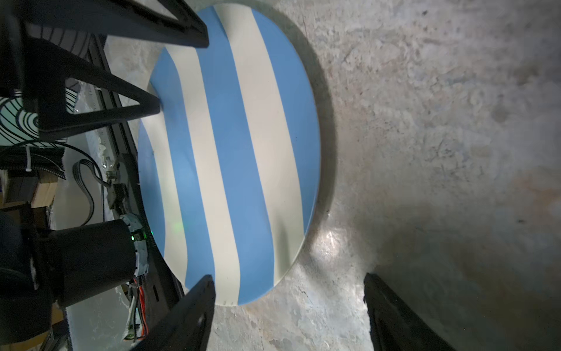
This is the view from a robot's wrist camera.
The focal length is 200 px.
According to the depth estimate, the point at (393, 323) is 7.1 cm from the camera.
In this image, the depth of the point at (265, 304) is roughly 13.5 cm.
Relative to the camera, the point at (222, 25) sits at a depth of 14.0 cm.
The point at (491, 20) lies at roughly 7.3 cm from the camera.
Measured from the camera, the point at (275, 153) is 12.5 cm away.
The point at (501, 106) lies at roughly 7.2 cm from the camera.
